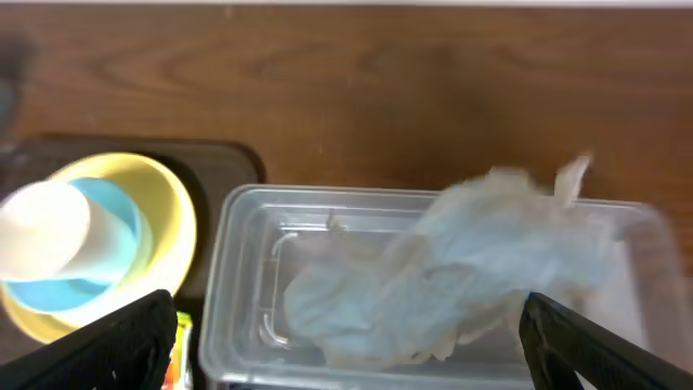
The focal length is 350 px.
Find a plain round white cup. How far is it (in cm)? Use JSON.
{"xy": [66, 239], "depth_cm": 26.9}
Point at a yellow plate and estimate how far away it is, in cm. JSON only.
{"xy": [133, 171], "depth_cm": 37.2}
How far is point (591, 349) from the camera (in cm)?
6.9
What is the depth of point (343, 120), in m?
0.396
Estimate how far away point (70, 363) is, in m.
0.061
